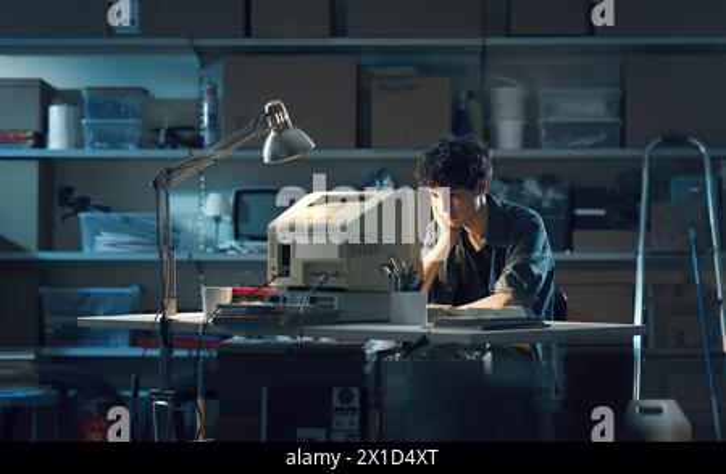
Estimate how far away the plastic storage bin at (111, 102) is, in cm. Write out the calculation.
Edges: (82, 96), (148, 96)
Actual size: about 27.3 cm
Apparent size = 148 - 82 = 66 px
Focal length: about 1160 px
Distance from the camera = focal length * actual size / apparent size = 1160 * 27.3 / 66 = 479.8 cm
